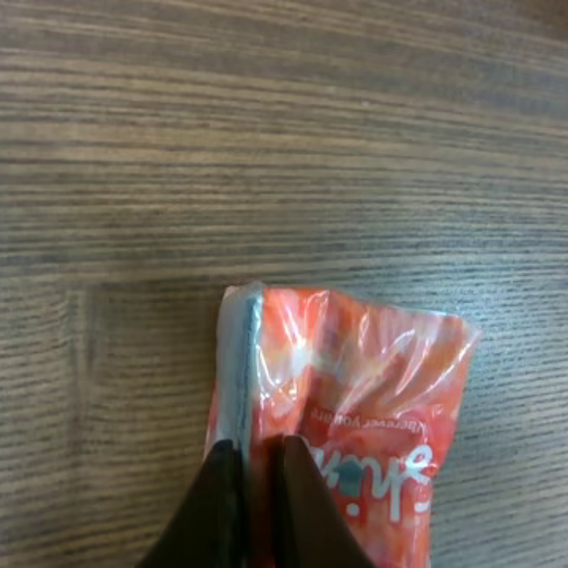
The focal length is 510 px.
Guess how far the red-orange packet at (343, 368) is from the lens. Answer in a sentence.
The red-orange packet at (343, 368) sits 10.3cm from the camera.

Gripper-frame vertical error to the red-orange packet at (343, 368)? Answer in a sentence.
In the gripper frame, the vertical correction needed to align with the red-orange packet at (343, 368) is 1.2cm up.

Please report the left/right offset of the red-orange packet at (343, 368) from the gripper. Answer in a sentence.
The left-right offset of the red-orange packet at (343, 368) with respect to the end effector is 1.7cm right.

